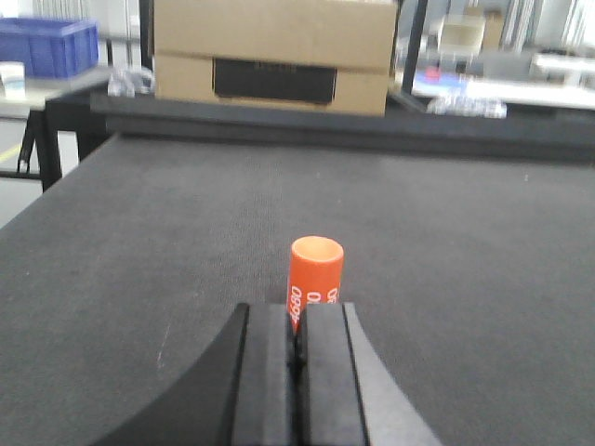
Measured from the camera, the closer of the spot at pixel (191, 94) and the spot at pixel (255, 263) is the spot at pixel (255, 263).
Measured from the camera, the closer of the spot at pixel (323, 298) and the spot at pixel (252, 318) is the spot at pixel (252, 318).
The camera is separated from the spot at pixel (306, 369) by 87mm.
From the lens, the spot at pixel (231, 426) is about 72mm away.
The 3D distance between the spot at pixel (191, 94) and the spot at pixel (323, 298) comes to 619mm.
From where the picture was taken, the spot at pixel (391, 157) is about 908mm away.
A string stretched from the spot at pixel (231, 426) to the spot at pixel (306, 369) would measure 19mm.
